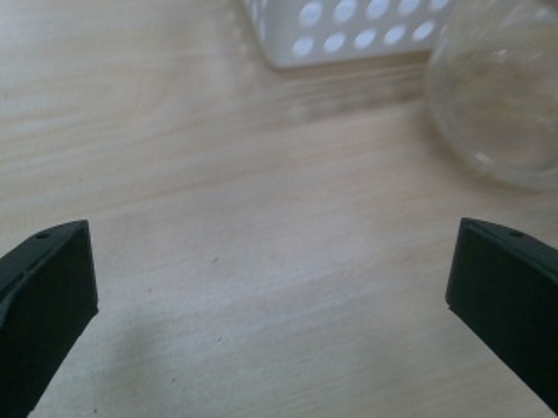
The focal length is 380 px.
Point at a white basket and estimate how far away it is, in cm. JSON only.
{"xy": [311, 30], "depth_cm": 15.2}
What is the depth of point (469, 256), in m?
0.082
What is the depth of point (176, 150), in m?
0.153
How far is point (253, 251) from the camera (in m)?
0.132
